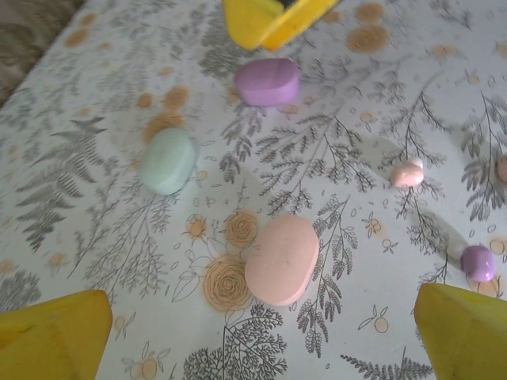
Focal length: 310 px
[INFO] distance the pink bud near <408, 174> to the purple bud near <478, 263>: 7 centimetres
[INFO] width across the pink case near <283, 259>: 4 centimetres
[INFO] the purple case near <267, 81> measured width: 6 centimetres
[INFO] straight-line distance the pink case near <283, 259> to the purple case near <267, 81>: 16 centimetres
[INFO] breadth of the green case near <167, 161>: 5 centimetres
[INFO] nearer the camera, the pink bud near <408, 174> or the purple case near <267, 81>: The pink bud
